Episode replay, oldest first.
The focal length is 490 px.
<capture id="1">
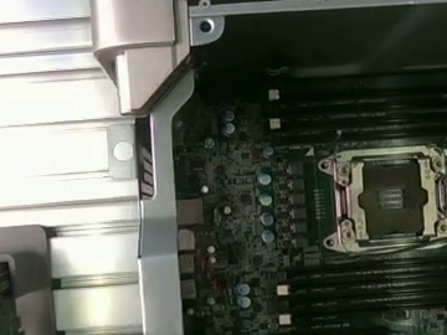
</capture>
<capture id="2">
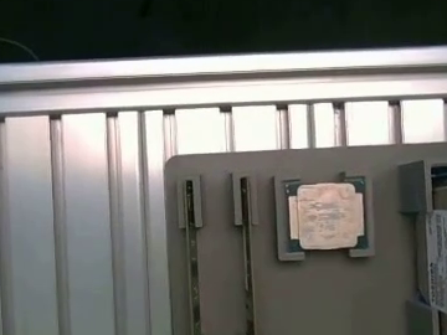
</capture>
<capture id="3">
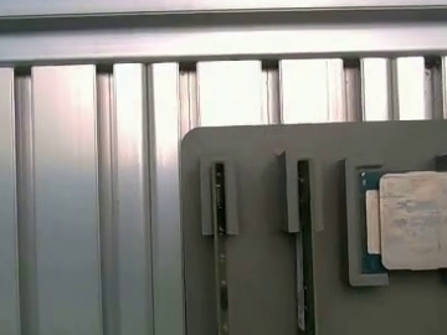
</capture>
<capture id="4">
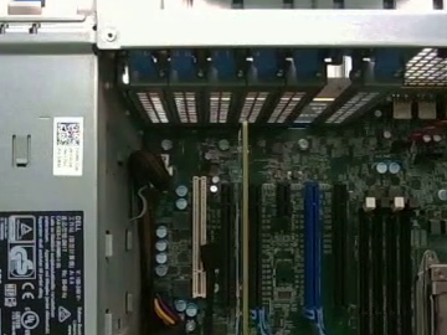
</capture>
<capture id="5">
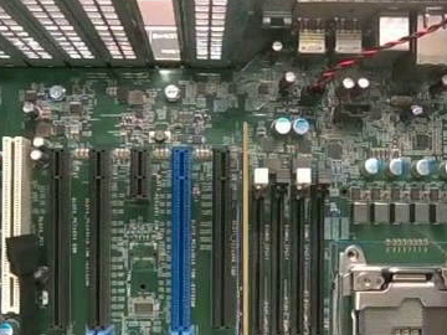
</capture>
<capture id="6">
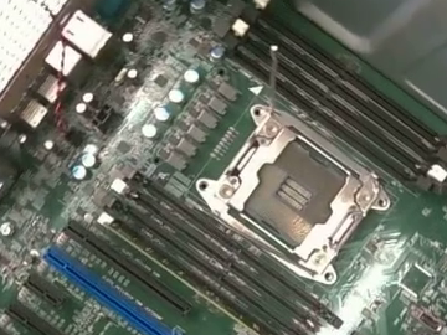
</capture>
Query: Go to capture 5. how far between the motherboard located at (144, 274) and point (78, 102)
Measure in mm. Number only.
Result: 95
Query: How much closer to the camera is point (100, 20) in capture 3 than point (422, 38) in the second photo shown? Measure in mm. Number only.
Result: 982
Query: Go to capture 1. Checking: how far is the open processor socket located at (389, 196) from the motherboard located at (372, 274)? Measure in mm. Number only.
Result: 58
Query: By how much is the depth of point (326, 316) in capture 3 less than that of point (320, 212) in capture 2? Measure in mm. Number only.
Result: 99
